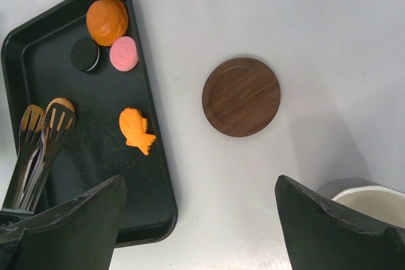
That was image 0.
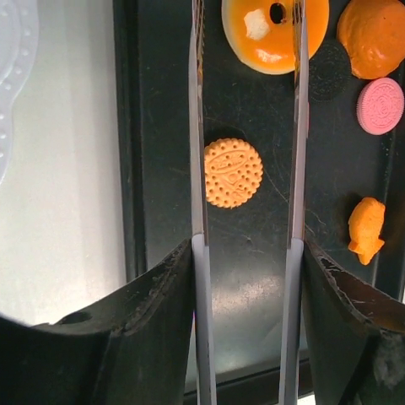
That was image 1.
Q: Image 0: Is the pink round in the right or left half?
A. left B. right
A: A
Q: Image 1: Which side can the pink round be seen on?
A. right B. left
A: A
